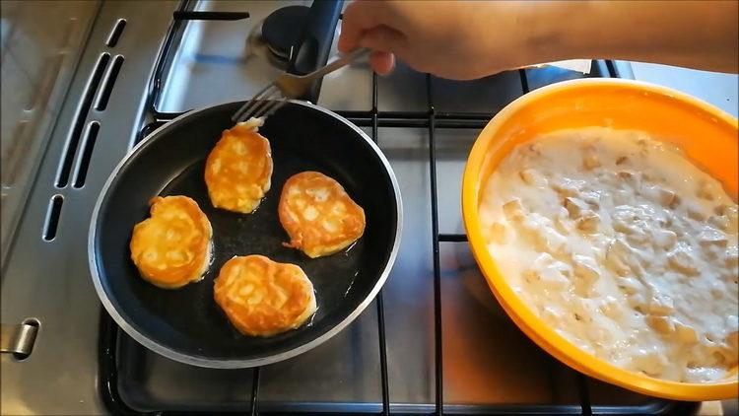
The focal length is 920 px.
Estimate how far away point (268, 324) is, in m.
0.66
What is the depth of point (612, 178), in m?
0.71
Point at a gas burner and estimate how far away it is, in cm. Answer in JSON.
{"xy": [284, 30], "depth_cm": 82.9}
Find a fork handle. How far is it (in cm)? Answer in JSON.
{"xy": [339, 62], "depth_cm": 67.9}
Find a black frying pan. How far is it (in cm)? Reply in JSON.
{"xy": [241, 235], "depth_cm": 72.2}
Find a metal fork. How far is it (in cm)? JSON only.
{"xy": [289, 89], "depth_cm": 74.0}
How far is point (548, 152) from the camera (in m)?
0.72
